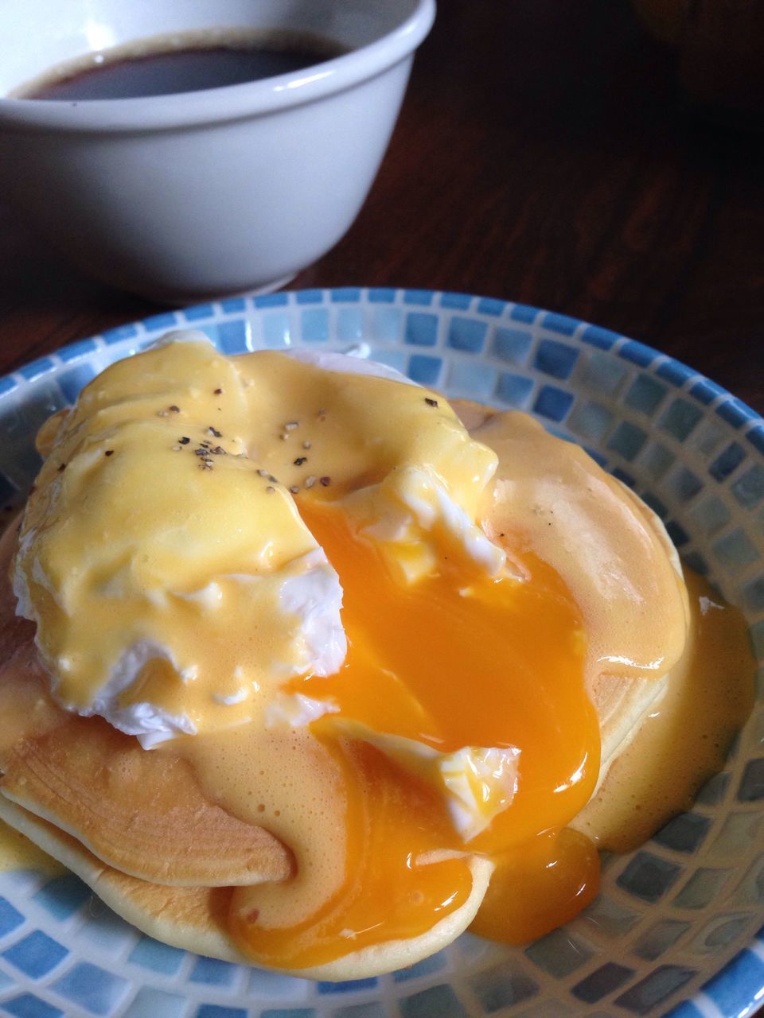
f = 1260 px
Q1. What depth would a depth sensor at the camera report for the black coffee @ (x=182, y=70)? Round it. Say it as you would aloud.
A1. thirty-four centimetres

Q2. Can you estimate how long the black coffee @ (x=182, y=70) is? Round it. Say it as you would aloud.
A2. nine centimetres

